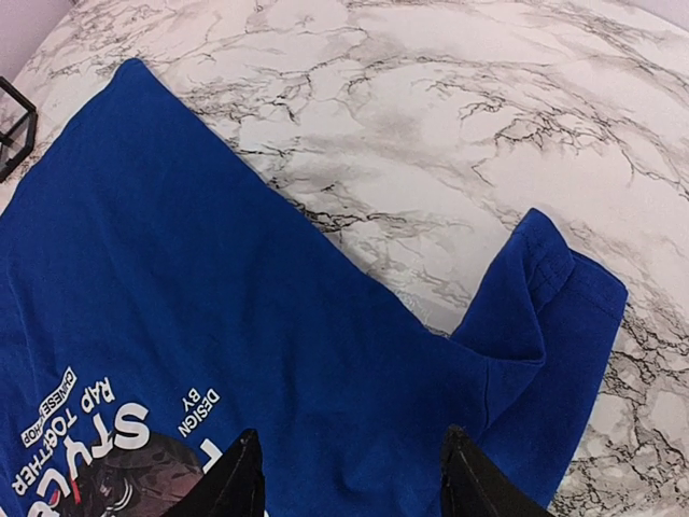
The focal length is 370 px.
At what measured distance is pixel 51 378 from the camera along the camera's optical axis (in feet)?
0.646

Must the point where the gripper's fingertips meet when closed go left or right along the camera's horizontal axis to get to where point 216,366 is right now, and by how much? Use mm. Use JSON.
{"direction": "left", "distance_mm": 69}

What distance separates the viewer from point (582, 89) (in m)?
0.200

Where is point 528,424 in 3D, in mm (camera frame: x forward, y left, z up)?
(142, -83, -77)

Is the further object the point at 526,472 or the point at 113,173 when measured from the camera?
the point at 113,173

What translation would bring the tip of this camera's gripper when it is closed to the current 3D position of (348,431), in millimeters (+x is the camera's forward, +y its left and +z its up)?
(62, 0, -27)

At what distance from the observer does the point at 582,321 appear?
15.0cm

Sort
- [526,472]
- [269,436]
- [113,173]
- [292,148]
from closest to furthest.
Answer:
[526,472]
[269,436]
[292,148]
[113,173]

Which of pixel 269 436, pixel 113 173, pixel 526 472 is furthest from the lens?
pixel 113 173

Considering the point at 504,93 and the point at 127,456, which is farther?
the point at 504,93

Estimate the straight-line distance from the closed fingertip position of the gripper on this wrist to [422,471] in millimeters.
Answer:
66

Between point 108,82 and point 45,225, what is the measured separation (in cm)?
16.2

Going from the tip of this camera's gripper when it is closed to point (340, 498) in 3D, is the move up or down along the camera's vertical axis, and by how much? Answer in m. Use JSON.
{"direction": "down", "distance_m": 0.057}

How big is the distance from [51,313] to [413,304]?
260 mm

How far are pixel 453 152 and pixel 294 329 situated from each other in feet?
0.433

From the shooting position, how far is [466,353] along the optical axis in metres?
0.146

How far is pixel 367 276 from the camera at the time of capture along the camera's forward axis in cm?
18.3

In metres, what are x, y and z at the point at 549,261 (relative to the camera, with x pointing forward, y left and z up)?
(0.157, -0.097, -0.002)

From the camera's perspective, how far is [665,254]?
0.159 meters

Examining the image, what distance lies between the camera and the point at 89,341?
201mm

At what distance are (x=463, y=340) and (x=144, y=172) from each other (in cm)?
23.5

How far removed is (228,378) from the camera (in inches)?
6.99

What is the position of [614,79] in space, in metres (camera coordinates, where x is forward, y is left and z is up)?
(0.199, -0.199, 0.132)

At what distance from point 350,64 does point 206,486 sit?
254 mm

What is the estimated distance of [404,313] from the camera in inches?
6.76

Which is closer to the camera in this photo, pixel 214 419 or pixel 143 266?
pixel 214 419

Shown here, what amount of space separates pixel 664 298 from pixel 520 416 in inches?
4.42
